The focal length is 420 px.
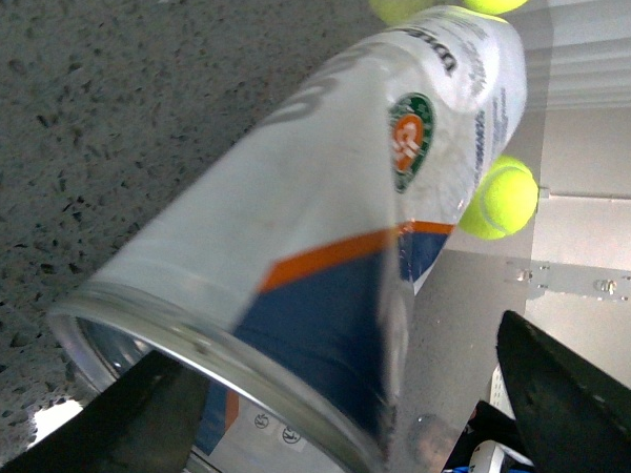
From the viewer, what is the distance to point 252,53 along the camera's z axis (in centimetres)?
14.3

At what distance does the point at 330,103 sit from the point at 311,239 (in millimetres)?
42

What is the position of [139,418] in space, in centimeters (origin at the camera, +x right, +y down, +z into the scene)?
(-2.8, 2.9, 6.5)

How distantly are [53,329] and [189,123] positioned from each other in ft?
0.215

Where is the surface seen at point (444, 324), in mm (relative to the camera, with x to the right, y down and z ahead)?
(121, 82, 393)

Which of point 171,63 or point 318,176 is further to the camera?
point 171,63

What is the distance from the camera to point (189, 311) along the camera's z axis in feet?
0.232

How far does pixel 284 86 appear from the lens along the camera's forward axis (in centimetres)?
16.0

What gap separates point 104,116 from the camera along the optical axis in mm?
101

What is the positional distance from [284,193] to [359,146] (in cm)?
2.8

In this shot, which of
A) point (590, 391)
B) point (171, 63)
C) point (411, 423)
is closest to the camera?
point (590, 391)

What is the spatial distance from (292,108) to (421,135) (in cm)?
4.7

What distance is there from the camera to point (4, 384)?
0.289 feet

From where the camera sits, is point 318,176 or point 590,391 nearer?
point 590,391

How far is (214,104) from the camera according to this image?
0.428 ft

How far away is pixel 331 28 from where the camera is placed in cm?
18.5

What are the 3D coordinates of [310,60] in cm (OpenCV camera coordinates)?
(-0.2, -7.3, 17.3)

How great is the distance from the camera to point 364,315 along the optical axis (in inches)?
3.39

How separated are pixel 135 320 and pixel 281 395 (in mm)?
27

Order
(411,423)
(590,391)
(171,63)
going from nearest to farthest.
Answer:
1. (590,391)
2. (171,63)
3. (411,423)

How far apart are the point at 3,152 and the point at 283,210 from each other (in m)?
0.058

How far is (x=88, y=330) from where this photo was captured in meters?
0.098
